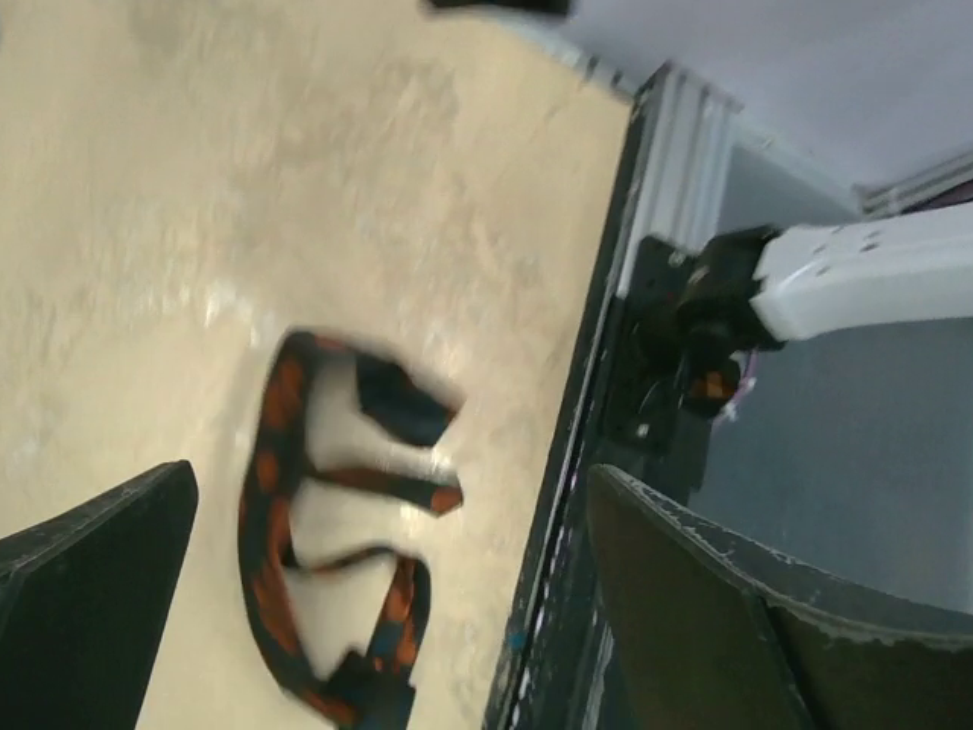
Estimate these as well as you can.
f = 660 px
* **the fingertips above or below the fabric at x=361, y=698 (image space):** above
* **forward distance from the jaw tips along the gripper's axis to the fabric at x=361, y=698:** 47 mm
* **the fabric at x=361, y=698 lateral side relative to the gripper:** left
